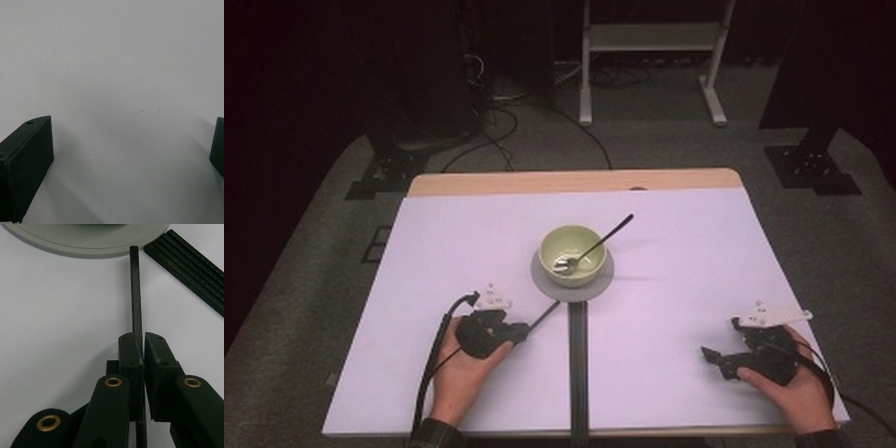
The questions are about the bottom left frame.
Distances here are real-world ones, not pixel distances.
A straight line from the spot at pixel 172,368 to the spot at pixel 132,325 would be 5 centimetres long.
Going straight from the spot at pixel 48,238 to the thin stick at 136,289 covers 8 centimetres.
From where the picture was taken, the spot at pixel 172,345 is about 13 centimetres away.
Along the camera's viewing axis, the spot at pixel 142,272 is 15 centimetres out.
